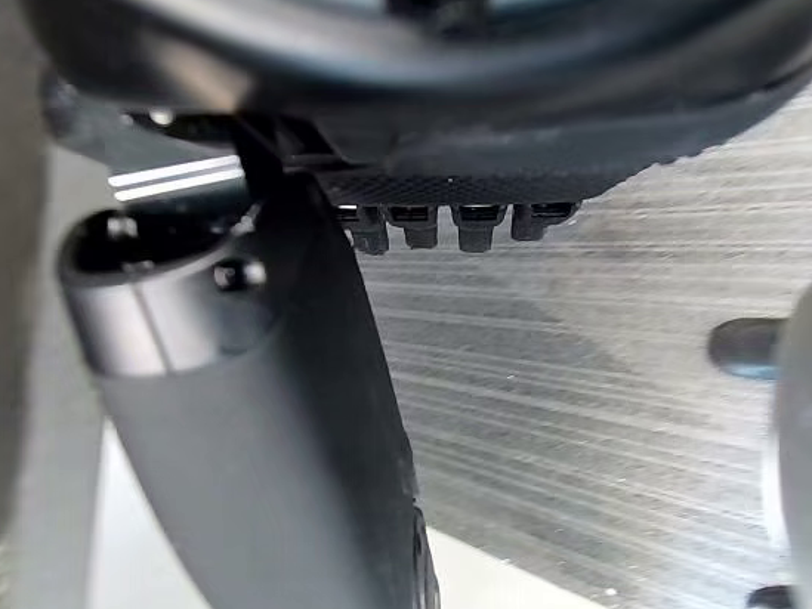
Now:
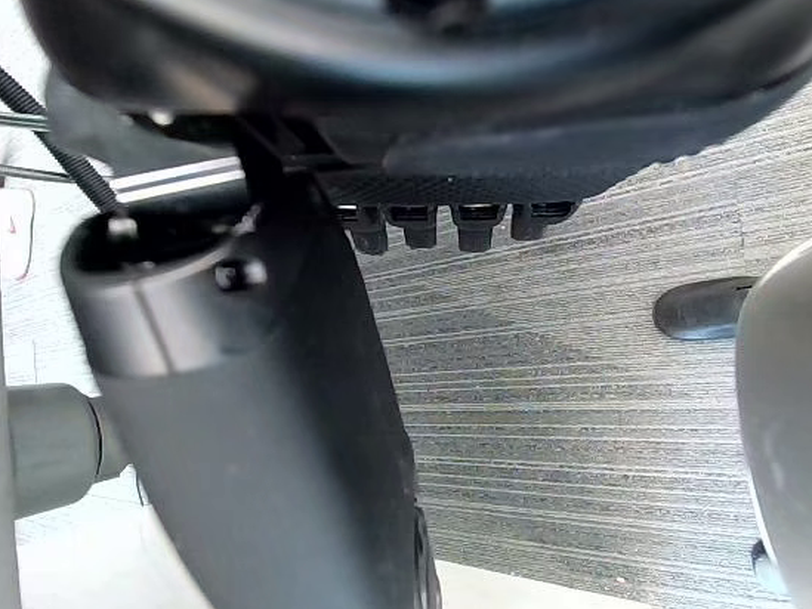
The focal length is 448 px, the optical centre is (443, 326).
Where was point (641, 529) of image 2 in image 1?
[642, 549]
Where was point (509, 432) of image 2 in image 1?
[530, 427]
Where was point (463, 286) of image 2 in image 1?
[516, 274]
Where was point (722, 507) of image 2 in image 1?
[730, 546]
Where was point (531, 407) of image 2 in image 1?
[560, 407]
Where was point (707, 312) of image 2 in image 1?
[764, 352]
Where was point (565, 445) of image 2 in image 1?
[586, 452]
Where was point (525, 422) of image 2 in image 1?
[550, 420]
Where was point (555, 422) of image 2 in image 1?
[581, 427]
